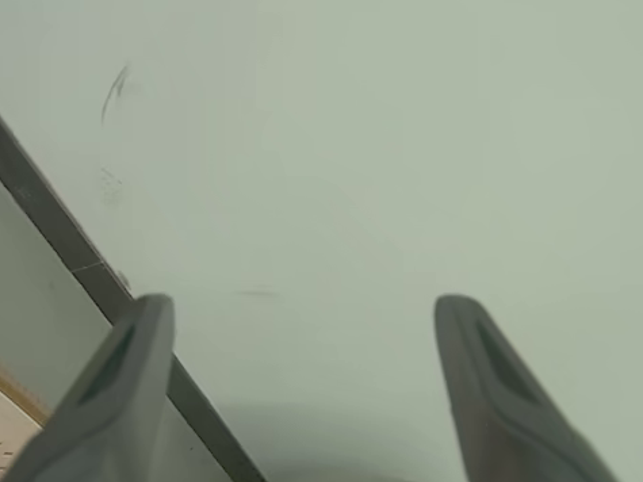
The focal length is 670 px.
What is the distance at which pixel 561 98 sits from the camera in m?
0.558

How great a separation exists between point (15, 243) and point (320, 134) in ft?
1.092

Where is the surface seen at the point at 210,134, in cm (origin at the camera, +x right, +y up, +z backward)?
(-10.4, 10.1, -62.4)

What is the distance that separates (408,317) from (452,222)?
12.8cm

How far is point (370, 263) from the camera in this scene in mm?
684

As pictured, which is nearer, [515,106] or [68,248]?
[515,106]

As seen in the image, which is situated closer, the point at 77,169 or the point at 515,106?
the point at 515,106

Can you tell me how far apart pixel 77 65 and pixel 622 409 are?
676 millimetres

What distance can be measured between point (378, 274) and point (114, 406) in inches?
24.21

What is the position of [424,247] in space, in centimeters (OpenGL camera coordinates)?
(10.3, -0.6, -66.3)

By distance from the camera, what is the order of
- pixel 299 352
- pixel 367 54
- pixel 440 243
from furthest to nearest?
pixel 299 352 → pixel 440 243 → pixel 367 54

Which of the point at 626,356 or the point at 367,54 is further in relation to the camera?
the point at 626,356

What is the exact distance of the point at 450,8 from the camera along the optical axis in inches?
20.84

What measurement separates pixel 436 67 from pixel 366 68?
2.34 inches

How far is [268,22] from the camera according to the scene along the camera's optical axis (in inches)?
21.85

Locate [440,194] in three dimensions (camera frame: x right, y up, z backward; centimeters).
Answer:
(11.3, 4.4, -62.6)

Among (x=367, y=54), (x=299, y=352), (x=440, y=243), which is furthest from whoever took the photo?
(x=299, y=352)

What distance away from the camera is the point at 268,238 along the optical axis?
68.4cm

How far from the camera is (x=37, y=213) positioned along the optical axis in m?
0.698

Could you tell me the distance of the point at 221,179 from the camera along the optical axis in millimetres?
651

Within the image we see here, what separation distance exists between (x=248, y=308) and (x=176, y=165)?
186 mm

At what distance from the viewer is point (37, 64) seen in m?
0.607

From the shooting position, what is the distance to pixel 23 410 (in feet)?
1.452
